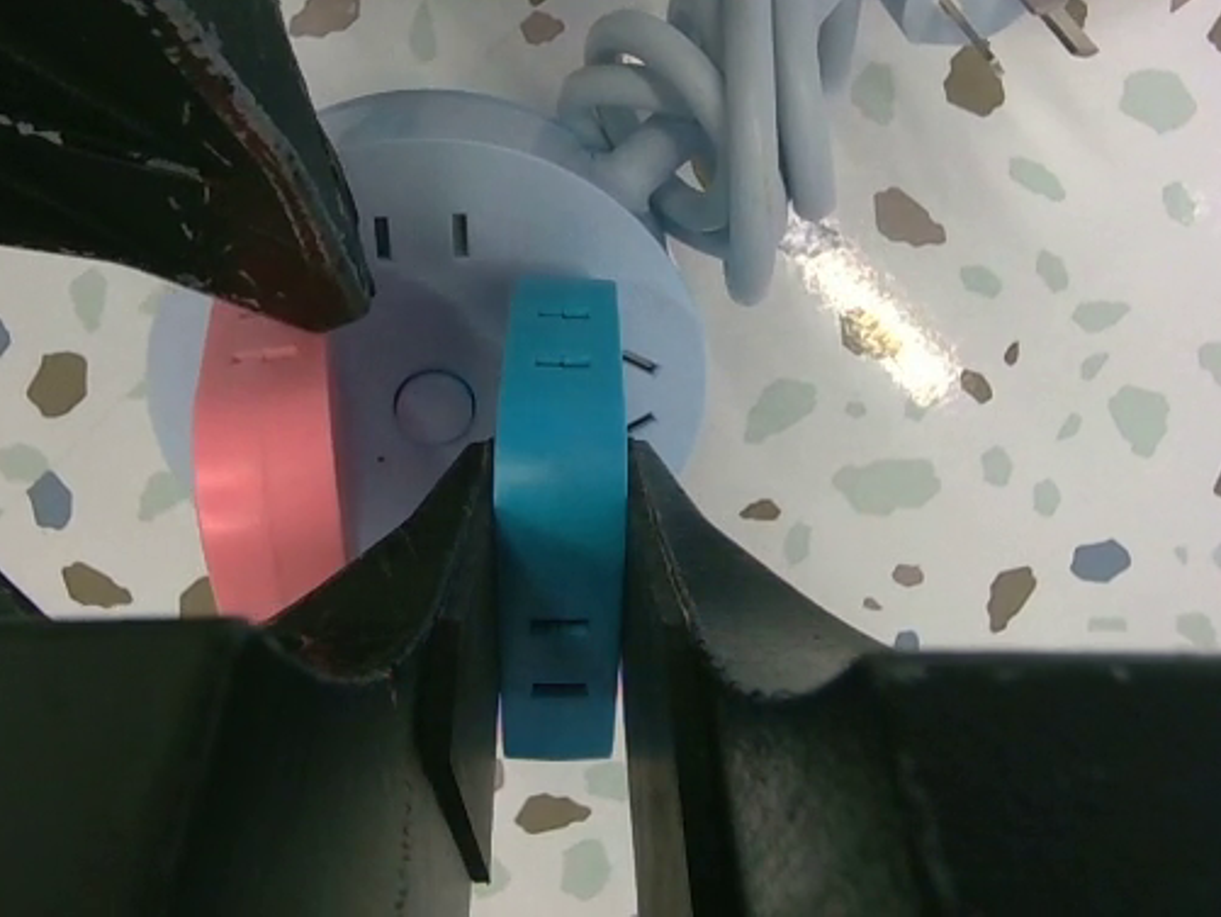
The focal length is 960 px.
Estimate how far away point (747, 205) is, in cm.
14.1
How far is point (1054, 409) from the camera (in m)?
0.249
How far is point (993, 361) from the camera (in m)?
0.247
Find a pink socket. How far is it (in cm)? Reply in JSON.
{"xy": [266, 480], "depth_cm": 11.7}
